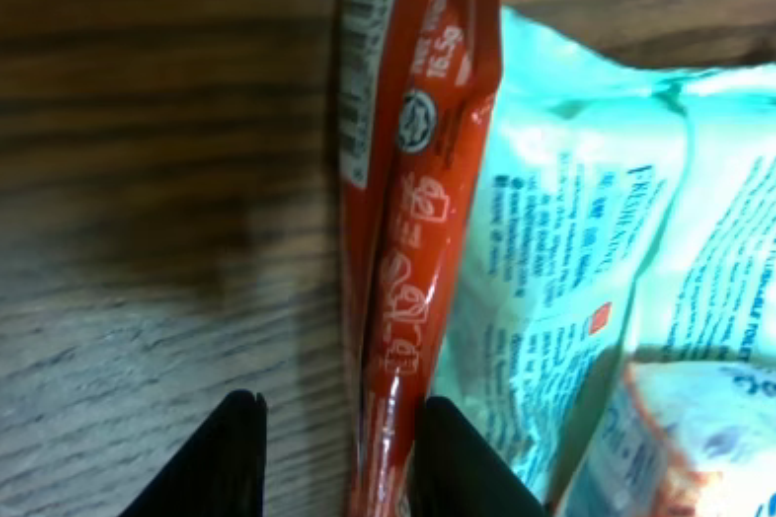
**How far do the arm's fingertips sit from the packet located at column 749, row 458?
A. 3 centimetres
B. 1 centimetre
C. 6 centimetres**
C.

